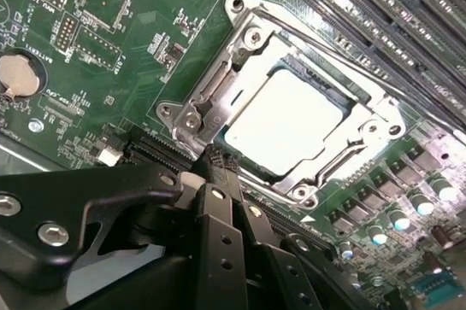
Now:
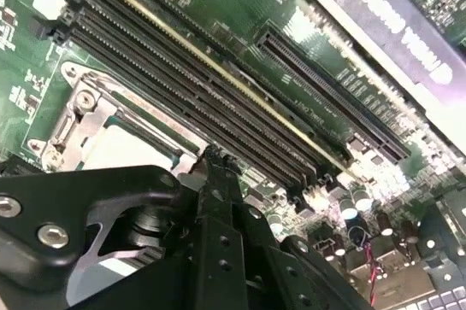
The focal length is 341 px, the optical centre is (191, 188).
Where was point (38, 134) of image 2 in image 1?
[171, 96]
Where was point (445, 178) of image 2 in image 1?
out of view
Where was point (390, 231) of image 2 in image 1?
out of view
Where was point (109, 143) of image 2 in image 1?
[268, 96]
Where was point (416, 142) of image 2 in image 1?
out of view
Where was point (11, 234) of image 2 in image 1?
on the gripper
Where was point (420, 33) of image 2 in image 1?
out of view
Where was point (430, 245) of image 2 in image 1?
out of view
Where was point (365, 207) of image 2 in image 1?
out of view
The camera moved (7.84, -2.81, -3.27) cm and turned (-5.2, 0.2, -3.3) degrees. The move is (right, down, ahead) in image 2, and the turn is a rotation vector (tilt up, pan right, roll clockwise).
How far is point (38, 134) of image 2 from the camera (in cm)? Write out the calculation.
Match in image 1: (171, 96)
Lens distortion: small
Without the rotation = (171, 96) rotated by (5.2, -0.2, 3.3) degrees = (176, 61)
Disparity in x = 176 − 38 = 138 px
Pixels from centre = 176 − 191 = -15 px
Depth = (focal length × move right − pixels from centre × move ahead) / disparity = (341 × 7.84 − (-15) × (-3.27)) / 138 = (2673.44 − 49.05) / 138 = 2624.39 / 138 = 19.0 cm
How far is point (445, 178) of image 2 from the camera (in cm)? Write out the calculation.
Match in image 1: out of view, so can't triangulate
Depth by eye ≈ 17.1 cm
